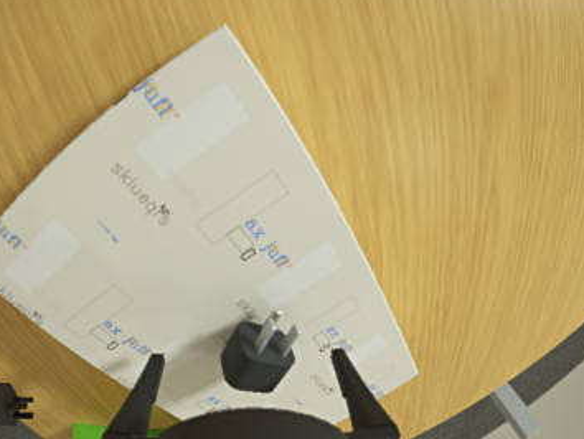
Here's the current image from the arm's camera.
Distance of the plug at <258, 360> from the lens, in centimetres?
14.1 cm
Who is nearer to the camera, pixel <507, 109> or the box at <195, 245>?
the box at <195, 245>
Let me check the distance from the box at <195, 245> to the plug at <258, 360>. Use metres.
0.056 m
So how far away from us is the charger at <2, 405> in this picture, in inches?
6.4 in
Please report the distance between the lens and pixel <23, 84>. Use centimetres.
12.0 cm
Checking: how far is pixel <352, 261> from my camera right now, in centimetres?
16.6 cm
